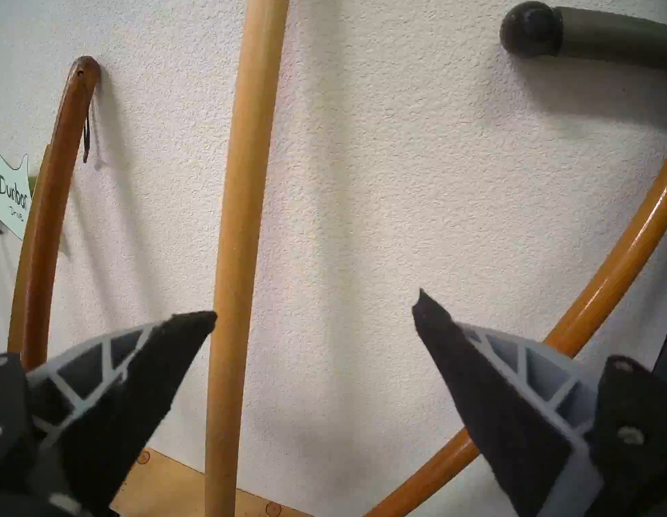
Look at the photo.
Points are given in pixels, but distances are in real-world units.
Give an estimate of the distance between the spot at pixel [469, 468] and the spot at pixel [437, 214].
I'd say 33.1 centimeters.
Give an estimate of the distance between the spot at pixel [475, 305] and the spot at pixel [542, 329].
I'd say 6.8 centimeters.
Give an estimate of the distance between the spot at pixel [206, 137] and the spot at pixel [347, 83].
I'd say 15.3 centimeters.
